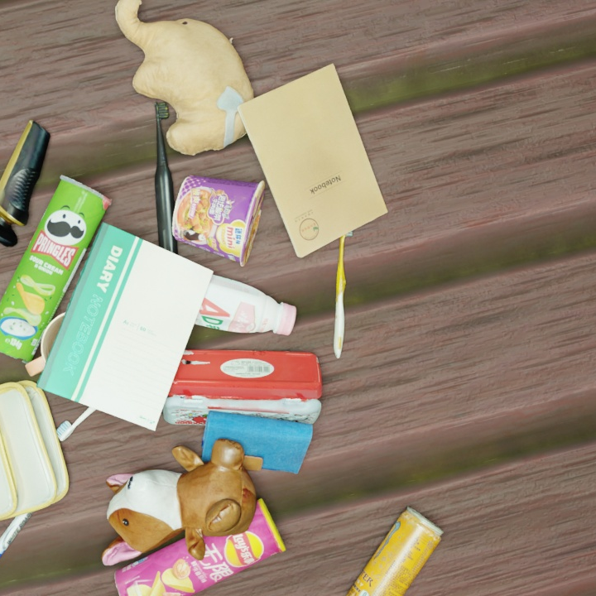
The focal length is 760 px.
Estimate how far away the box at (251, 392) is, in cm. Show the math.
Opposite edges: (171, 388), (322, 387)
Actual size ~ 19.5 cm
Size in the image = sqrt((322 - 171)**2 + (388 - 387)**2) = 151 px
Distance from the camera = focal length * actual size / size in the image = 760 * 19.5 / 151 = 98.1 cm
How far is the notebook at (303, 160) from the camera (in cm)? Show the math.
Opposite edges: (284, 84), (345, 235)
Actual size ~ 20.9 cm
Size in the image = sqrt((345 - 284)**2 + (235 - 84)**2) = 163 px
Distance from the camera = focal length * actual size / size in the image = 760 * 20.9 / 163 = 97.4 cm
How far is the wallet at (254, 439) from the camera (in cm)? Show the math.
Opposite edges: (203, 434), (308, 448)
Actual size ~ 13.5 cm
Size in the image = sqrt((308 - 203)**2 + (448 - 434)**2) = 106 px
Distance from the camera = focal length * actual size / size in the image = 760 * 13.5 / 106 = 96.8 cm
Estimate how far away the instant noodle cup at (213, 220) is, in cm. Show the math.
Opposite edges: (260, 181), (241, 266)
Actual size ~ 11.0 cm
Size in the image = sqrt((260 - 241)**2 + (266 - 181)**2) = 87 px
Distance from the camera = focal length * actual size / size in the image = 760 * 11.0 / 87 = 96.1 cm
